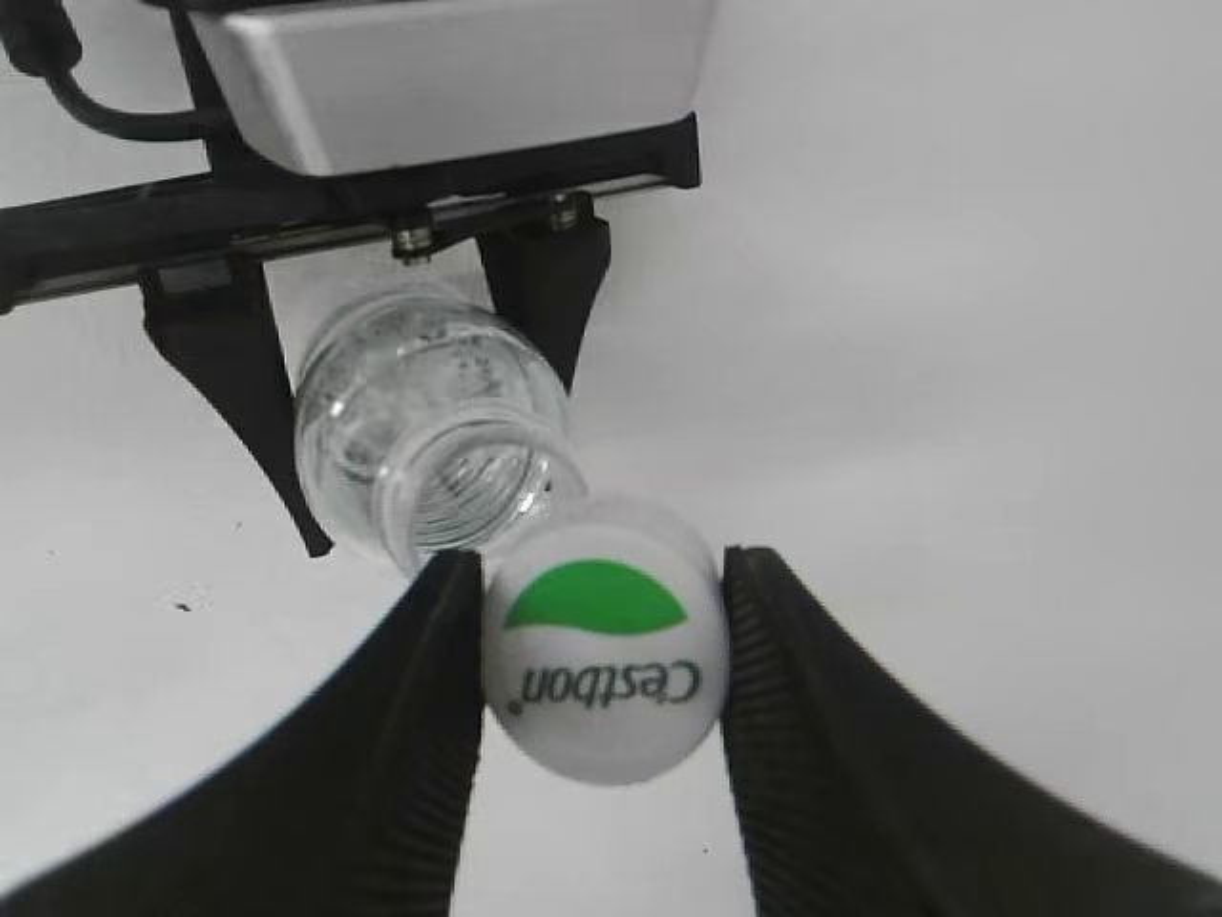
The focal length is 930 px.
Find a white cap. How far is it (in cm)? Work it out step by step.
Location: (606, 665)
Edges: (484, 641), (726, 641)
Size in pixels = 726 - 484 = 242 px
True size ~ 2.7 cm
Distance from the camera = focal length * true size / size in pixels = 930 * 2.7 / 242 = 10.4 cm
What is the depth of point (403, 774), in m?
0.08
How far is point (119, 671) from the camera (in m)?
0.30
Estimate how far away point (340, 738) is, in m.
0.08
